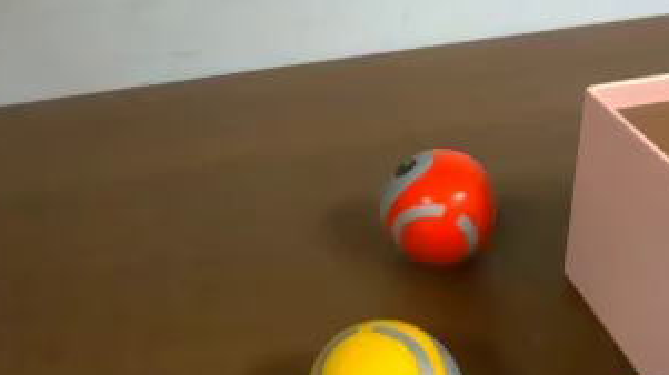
Input: Now determine: the surface at column 138, row 207 or the surface at column 361, row 371, which is farther from the camera? Tell me briefly.
Output: That's the surface at column 138, row 207.
Input: Now determine: the surface at column 283, row 231 or the surface at column 101, row 365, which is farther from the camera? Tell me briefly.
Output: That's the surface at column 283, row 231.
Input: Now determine: the surface at column 107, row 331 or the surface at column 343, row 25, which is farther from the camera? Tell me briefly.
Output: That's the surface at column 343, row 25.
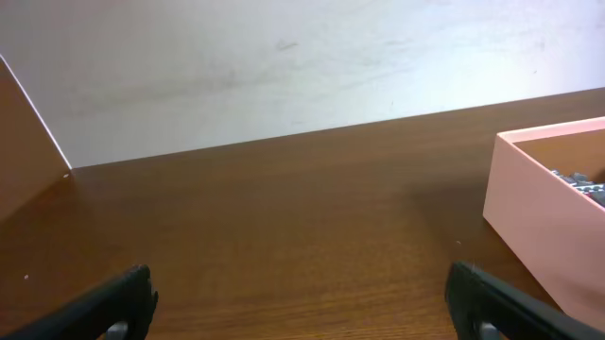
Input: Now determine: the surface at column 511, row 272 or the surface at column 43, row 40, which is farther from the camera? Tell me briefly.
Output: That's the surface at column 43, row 40.
Input: Now determine: the surface at column 145, row 255 or the surface at column 303, row 113, which is farther from the camera? Tell me briefly.
Output: That's the surface at column 303, row 113.
Input: Now determine: the surface at column 489, row 195 or the surface at column 412, row 14, which is farther from the camera? Tell me briefly.
Output: That's the surface at column 412, row 14.
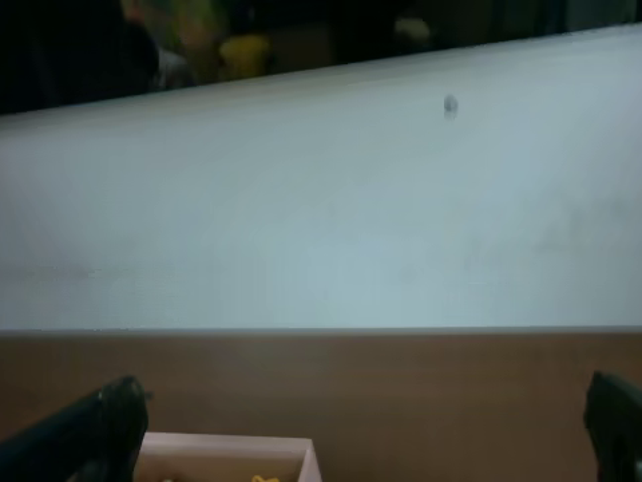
Input: Now determine: the surface at column 91, row 296 or the surface at column 74, row 449, which is farther from the camera? Tell me briefly.
Output: That's the surface at column 91, row 296.
Input: Now determine: the surface at column 230, row 356 or the surface at column 573, row 212, which is farther from the camera? Tell me briefly.
Output: That's the surface at column 230, row 356.
Input: Now determine: the surface at column 626, row 283 or the surface at column 210, row 344, which is farther from the camera? Tell me briefly.
Output: That's the surface at column 210, row 344.
